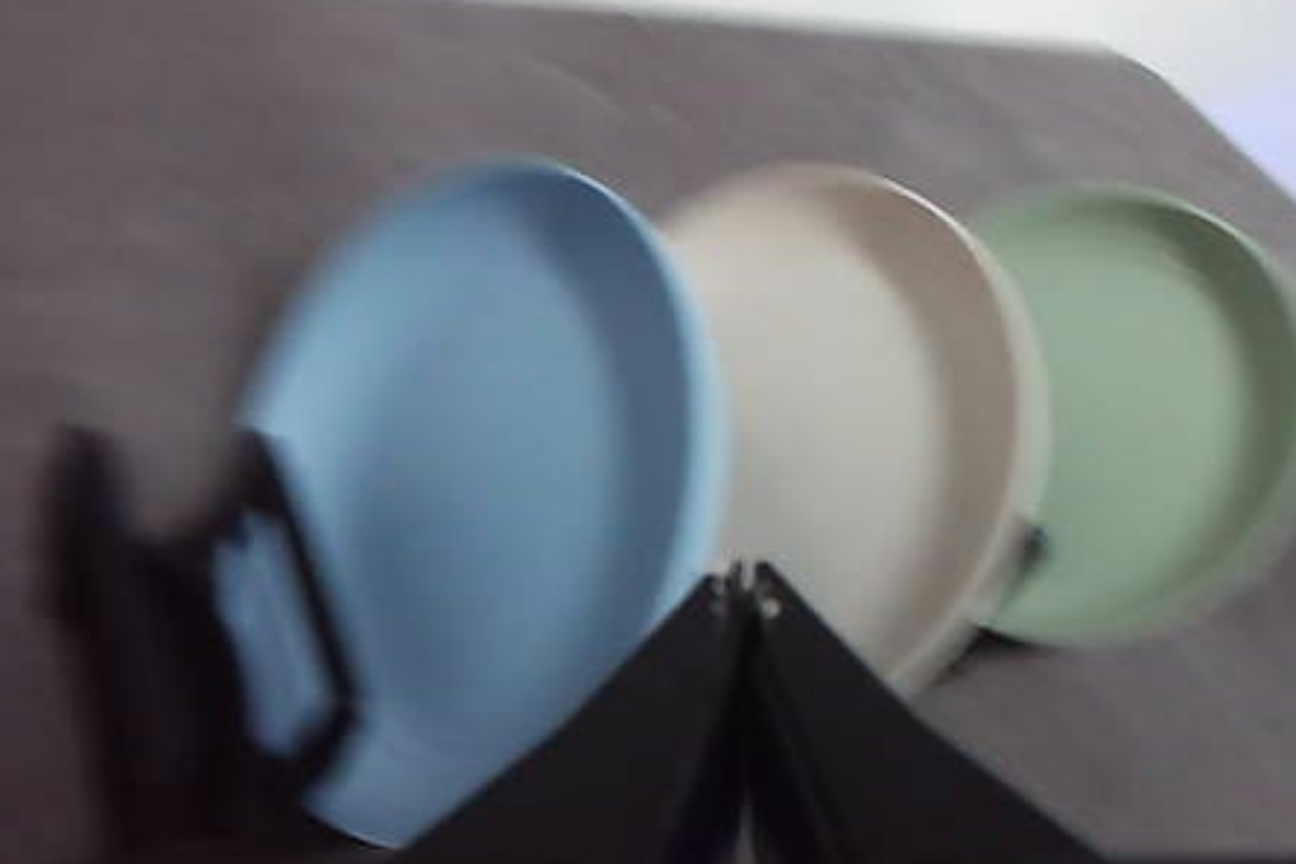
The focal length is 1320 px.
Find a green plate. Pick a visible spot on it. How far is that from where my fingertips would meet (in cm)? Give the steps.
Where the fingertips would meet: at (742, 608), depth ≈ 13.3 cm
Green plate: at (1192, 383), depth ≈ 56.2 cm
Ahead = object depth - fingertip depth = 56.2 - 13.3 = 42.9 cm
Right of the fingertips ≈ 19.0 cm
Down from the fingertips ≈ -0.9 cm
Straight-line distance = √(ahead² + right² + down²) = √(42.9² + 19.0² + (-0.9)²) = 46.9 cm
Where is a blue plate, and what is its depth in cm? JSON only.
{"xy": [483, 398], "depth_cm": 41.6}
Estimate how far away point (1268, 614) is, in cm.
67.5
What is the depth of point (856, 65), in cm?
97.6
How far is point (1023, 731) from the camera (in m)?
0.554
